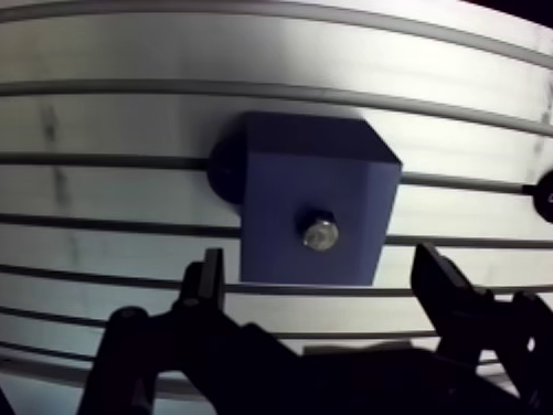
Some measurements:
Looking at this photo, is the spot at <436, 192> or the small silver hex-head steel bolt located at <319, 234> farther from where the picture was taken?
a. the small silver hex-head steel bolt located at <319, 234>
b. the spot at <436, 192>
b. the spot at <436, 192>
the spot at <326, 252> vs the spot at <235, 254>, which is further away
a. the spot at <235, 254>
b. the spot at <326, 252>
a. the spot at <235, 254>
Tell me how far into the scene the dark blue plastic block located at <294, 166> sits, measured from the camera.
a. 3.7 inches
b. 5.3 inches
c. 7.6 inches
d. 2.5 inches
c. 7.6 inches
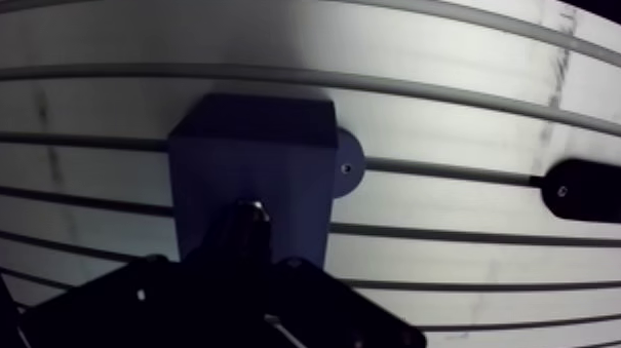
Looking at this photo, is the spot at <355, 266> or the spot at <551, 61> farther from where the picture was taken?
a. the spot at <355, 266>
b. the spot at <551, 61>
a. the spot at <355, 266>
the spot at <525, 51> vs the spot at <122, 187>, which is further away
a. the spot at <122, 187>
b. the spot at <525, 51>
a. the spot at <122, 187>
Tell me how far into the scene the spot at <431, 204> sits, measured from the camera.
a. 5.4 inches
b. 34.1 inches
c. 18.5 inches
d. 10.0 inches
d. 10.0 inches
